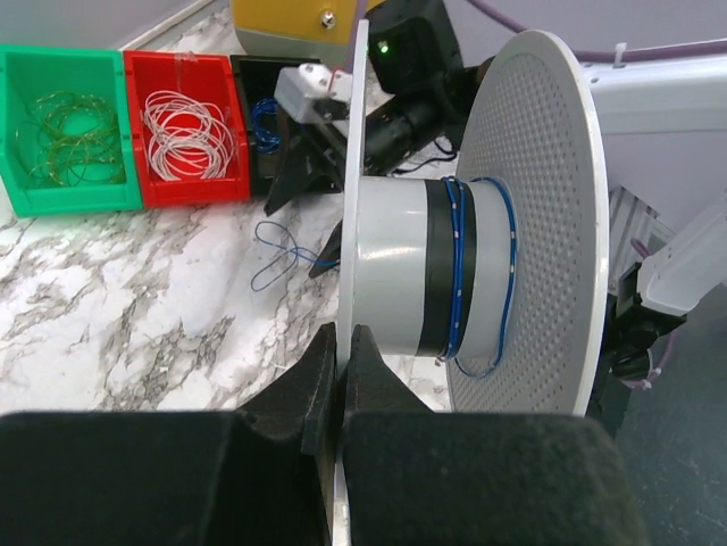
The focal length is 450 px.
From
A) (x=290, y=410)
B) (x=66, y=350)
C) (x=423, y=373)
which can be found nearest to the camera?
(x=290, y=410)

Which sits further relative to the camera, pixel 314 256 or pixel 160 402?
pixel 314 256

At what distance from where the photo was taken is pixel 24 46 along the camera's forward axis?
480mm

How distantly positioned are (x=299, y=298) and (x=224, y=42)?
1.385ft

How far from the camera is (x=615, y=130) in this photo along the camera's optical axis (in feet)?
1.162

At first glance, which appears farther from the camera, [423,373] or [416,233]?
[423,373]

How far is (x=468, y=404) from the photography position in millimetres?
197

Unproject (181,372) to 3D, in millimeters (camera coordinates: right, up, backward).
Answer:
(-199, -101, -475)

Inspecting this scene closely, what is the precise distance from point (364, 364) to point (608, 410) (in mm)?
635

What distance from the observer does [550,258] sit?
0.453 feet

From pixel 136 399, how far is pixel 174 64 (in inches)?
15.51

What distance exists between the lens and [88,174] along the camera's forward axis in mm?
522

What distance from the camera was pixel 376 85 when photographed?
72.5 centimetres

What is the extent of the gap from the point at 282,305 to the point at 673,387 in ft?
1.934

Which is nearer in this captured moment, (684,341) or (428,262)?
(428,262)

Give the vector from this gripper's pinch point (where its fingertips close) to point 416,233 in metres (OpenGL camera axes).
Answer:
(0.025, 0.035, -0.014)

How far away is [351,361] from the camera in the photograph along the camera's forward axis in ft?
0.353

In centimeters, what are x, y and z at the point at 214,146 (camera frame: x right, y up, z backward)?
(-20.2, 17.4, -58.4)

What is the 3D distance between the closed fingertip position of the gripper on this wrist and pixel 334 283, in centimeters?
42.2

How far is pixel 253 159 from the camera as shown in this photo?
528 millimetres

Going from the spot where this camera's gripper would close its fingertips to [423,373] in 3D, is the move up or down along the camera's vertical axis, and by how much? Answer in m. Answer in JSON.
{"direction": "down", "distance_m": 0.100}

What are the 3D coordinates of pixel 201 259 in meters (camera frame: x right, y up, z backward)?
(-0.197, 0.022, -0.529)

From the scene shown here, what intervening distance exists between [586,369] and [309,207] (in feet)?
1.702

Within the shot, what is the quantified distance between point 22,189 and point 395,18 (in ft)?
1.333

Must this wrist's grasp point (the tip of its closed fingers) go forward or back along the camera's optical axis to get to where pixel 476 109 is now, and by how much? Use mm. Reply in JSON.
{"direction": "forward", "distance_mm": 54}

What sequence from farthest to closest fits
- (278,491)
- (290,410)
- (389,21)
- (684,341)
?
(684,341) > (389,21) > (290,410) > (278,491)

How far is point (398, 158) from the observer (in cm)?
41.8
